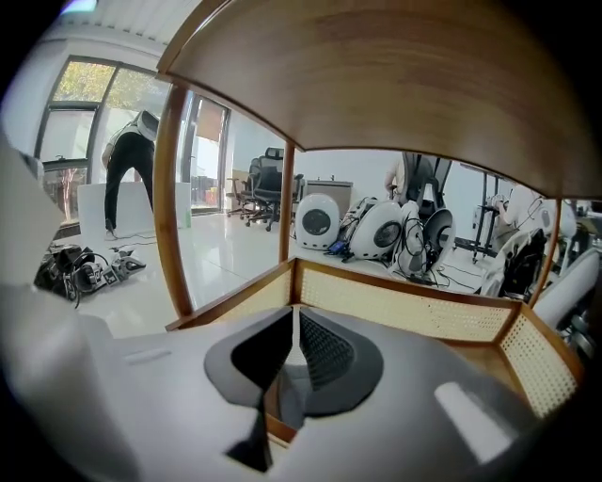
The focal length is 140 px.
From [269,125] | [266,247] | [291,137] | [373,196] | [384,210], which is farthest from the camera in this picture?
[373,196]

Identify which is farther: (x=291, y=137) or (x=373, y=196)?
(x=373, y=196)

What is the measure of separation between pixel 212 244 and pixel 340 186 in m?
2.045

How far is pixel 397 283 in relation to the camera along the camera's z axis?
0.243 m

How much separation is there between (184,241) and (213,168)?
240.4 centimetres

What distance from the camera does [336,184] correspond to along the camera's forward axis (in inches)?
87.87

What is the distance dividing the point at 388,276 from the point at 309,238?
530 mm

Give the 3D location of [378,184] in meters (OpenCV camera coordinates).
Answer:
(1.451, -0.991, 2.265)

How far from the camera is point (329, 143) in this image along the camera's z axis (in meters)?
0.245

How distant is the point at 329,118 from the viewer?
15.8 centimetres

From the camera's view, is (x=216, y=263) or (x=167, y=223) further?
(x=216, y=263)

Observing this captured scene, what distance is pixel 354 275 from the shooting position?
287mm

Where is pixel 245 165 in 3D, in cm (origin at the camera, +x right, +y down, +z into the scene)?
(-123.8, -170.6, 294.8)

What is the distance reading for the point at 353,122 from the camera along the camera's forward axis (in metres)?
0.159

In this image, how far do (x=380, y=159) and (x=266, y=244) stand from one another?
2.508 m

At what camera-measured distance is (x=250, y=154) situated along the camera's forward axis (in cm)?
299.7

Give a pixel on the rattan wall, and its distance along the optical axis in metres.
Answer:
(404, 304), 0.216 metres

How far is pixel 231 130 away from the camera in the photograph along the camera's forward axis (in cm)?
255.5
